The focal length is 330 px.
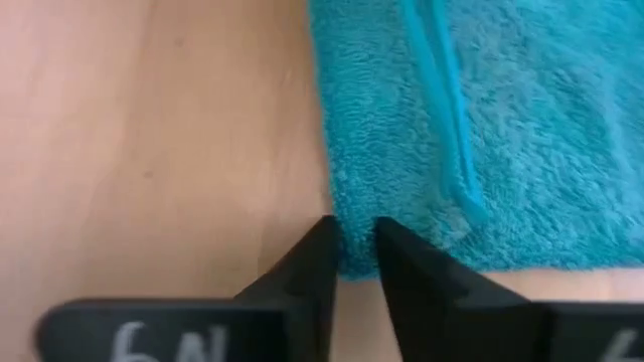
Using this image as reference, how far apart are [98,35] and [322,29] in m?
0.073

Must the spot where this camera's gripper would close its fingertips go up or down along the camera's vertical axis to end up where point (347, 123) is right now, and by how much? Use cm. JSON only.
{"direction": "up", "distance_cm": 3.8}

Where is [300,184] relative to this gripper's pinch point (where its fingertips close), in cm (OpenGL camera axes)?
(-1.8, 1.8, -0.1)

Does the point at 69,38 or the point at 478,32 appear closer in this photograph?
the point at 69,38

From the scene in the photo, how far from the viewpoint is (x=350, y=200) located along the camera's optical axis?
0.342ft

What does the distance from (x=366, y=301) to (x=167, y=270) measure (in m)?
0.061

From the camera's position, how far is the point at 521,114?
0.385ft

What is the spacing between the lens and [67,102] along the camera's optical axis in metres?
0.097

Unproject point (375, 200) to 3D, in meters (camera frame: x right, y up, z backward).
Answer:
(0.017, -0.006, -0.105)

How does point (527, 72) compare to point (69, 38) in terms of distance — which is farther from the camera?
point (527, 72)

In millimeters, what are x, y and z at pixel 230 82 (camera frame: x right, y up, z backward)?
(-31, 34, -111)

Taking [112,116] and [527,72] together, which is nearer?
[112,116]

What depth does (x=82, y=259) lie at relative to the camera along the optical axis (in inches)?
3.56

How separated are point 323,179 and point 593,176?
3.78 inches

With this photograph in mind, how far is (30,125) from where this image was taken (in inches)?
3.66

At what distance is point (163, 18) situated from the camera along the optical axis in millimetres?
109

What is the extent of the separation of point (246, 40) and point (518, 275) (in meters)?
0.128

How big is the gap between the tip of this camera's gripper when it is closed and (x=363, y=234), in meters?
0.008

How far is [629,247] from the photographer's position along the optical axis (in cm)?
11.2

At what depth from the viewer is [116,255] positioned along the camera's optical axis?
9.3cm

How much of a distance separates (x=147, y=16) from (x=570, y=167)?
154 mm

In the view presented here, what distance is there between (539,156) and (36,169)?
159 millimetres

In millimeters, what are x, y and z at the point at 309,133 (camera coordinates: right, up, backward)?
(-4, 16, -111)

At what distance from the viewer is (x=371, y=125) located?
0.359 ft

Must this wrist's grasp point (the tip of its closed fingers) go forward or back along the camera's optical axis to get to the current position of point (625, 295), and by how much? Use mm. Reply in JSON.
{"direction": "forward", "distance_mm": 21}
